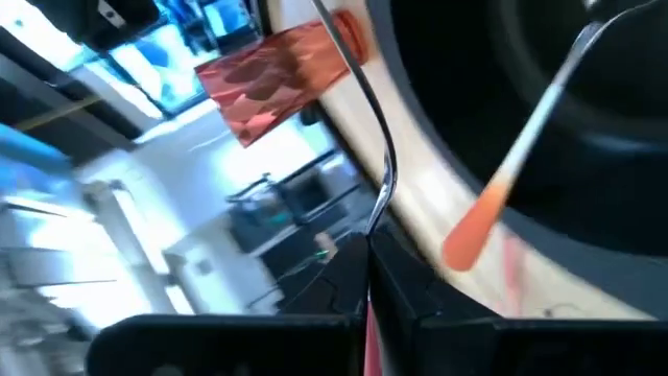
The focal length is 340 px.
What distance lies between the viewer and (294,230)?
150.53 inches

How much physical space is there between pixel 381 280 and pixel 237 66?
0.926ft

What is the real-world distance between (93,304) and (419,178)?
3.719 meters

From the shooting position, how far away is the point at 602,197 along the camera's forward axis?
0.150 metres

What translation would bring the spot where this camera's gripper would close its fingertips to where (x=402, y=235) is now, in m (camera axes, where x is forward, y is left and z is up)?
(0.461, -0.101, -0.056)

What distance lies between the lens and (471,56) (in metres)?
0.187

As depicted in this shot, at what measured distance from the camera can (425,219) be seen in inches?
18.44

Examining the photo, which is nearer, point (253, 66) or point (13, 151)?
point (253, 66)

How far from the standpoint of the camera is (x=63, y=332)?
2.671 m

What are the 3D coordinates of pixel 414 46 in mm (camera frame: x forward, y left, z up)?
(181, -42, 78)

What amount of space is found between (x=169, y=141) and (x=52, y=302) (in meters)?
2.499

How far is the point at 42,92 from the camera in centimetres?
357.7

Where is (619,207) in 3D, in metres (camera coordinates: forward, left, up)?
(0.144, -0.122, -0.007)

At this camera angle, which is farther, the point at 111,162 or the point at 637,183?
the point at 111,162

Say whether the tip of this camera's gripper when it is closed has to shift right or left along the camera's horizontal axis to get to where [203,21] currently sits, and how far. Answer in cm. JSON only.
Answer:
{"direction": "left", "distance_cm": 92.8}

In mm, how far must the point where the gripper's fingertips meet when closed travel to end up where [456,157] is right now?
109

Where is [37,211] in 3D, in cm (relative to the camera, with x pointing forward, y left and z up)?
(313.3, 281.9, -19.4)

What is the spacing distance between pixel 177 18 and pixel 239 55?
2.601 m

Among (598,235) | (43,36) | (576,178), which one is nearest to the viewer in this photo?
(598,235)

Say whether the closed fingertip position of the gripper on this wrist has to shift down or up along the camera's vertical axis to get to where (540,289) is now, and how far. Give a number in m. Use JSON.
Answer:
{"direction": "down", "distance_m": 0.071}

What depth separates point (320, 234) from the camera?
3610 mm

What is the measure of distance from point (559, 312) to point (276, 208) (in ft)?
12.426

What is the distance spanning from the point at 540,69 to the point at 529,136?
1.83 inches

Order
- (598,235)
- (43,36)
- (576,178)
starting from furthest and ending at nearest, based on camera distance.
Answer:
(43,36) → (576,178) → (598,235)

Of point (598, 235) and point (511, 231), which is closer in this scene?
point (598, 235)

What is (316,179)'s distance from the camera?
160.24 inches

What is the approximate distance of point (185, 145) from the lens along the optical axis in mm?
4633
